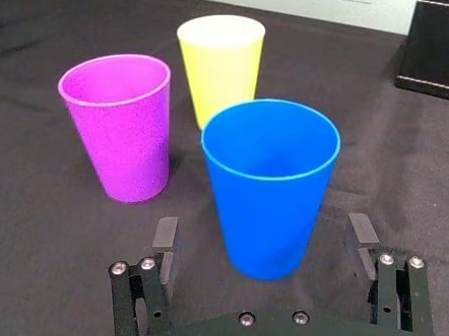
the purple cup at [120, 125] actual length (mm)	94
the purple cup at [120, 125] est. width (mm)	53
the blue cup at [271, 183] vs the purple cup at [120, 125] nearer camera	blue cup
the blue cup at [271, 183] actual length (mm)	91
